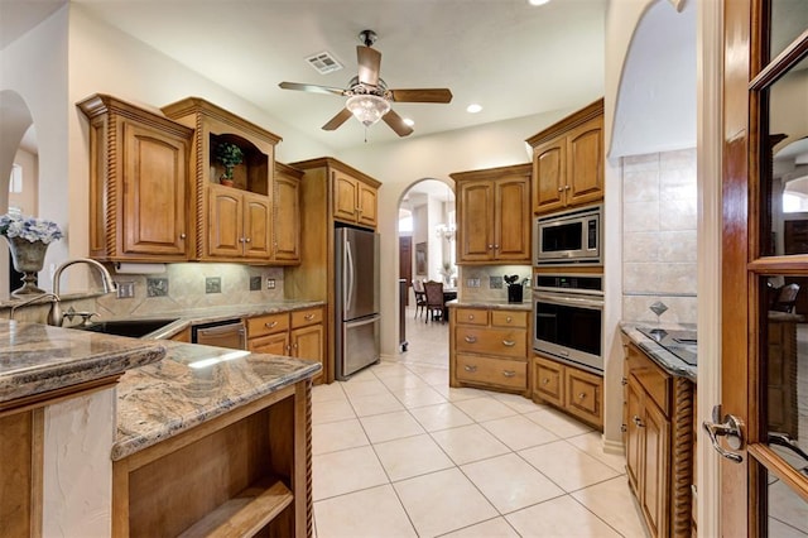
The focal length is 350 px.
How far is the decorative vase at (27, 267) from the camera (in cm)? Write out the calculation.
Edge pixels: (24, 238), (24, 296)
Actual size ≈ 29.8 cm
Size in the image = 296 - 238 = 58 px
Depth = focal length * actual size / size in the image = 350 * 29.8 / 58 = 179.8 cm
